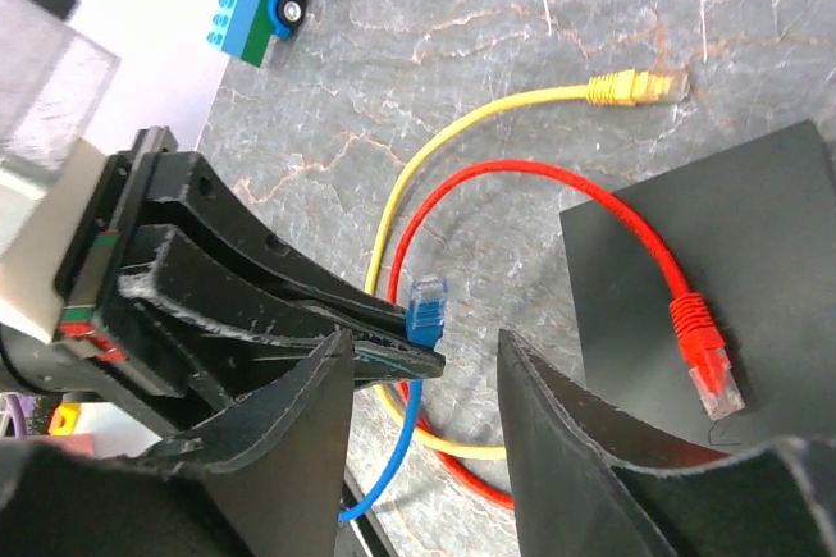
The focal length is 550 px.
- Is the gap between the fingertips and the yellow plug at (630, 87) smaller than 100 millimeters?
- no
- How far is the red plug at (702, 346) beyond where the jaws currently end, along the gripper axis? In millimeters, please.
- 19 millimeters
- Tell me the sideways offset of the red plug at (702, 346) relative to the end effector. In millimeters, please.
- 93 millimeters to the right
